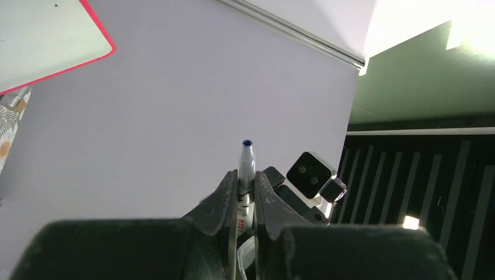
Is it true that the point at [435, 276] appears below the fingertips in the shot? Yes.
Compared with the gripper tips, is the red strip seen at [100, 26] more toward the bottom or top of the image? Top.
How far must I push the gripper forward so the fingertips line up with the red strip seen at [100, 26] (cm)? 21.5cm.
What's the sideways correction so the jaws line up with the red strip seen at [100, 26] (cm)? Left: 17.5cm.
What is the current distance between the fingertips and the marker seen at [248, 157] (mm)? 27mm.
